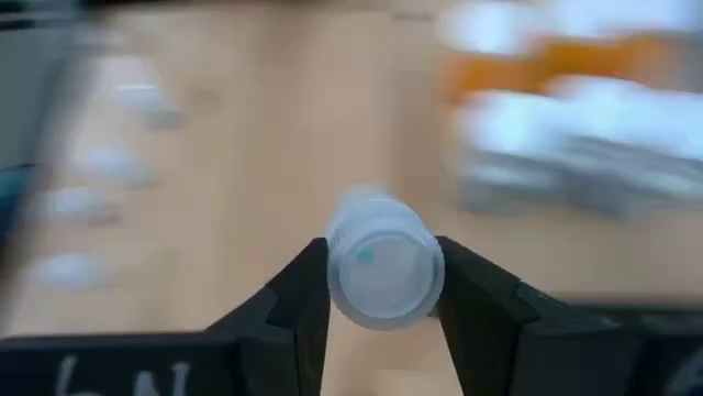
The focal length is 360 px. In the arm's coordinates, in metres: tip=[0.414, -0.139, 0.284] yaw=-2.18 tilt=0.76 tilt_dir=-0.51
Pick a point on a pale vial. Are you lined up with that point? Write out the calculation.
Pale vial: at (380, 271)
Going straight down, the gripper lands at: (384, 258)
Error right in the picture ≈ -0.001 m
Error up in the picture ≈ -0.007 m
Picture right, in the arm's axes = (cos(yaw), sin(yaw)) = (cos(-2.18), sin(-2.18)) = (-0.572, -0.820)
Picture up, in the arm's axes = (-sin(yaw), cos(yaw)) = (0.820, -0.572)
Move = error right * picture right + error up * picture up = -0.001 * (-0.572, -0.820) + (-0.007) * (0.820, -0.572) = (-0.005, 0.005) m
Target = tip + move = (0.414, -0.139) + (-0.005, 0.005) = (0.409, -0.134) m
Length of the move = sqrt((-0.005)^2 + 0.005^2) = 0.007 m
Lined up (within 0.02 m)? 0.007 < 0.02, so yes
